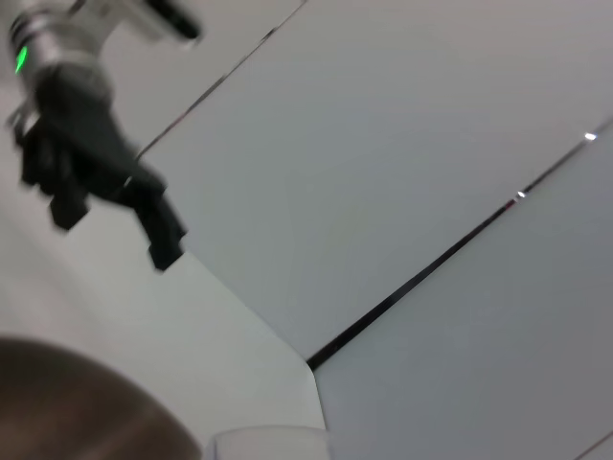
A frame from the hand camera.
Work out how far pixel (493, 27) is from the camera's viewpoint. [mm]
759 mm

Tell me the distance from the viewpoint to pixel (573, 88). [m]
0.795 m

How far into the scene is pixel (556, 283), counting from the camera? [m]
0.686 m

